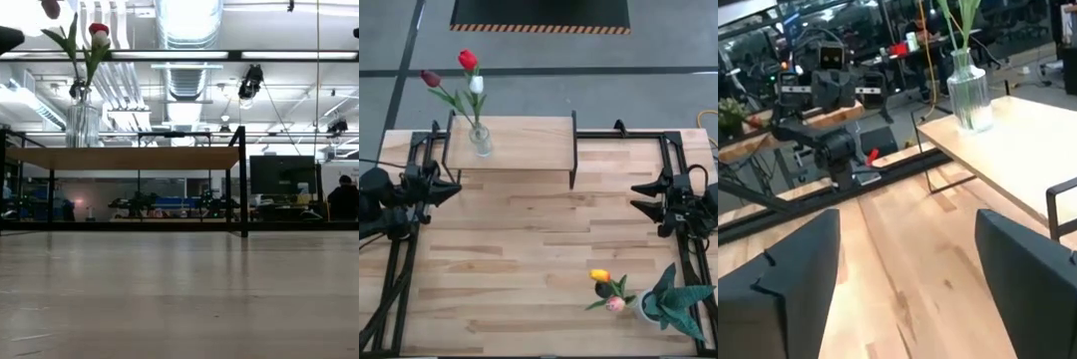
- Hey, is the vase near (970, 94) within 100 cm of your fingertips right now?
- Yes
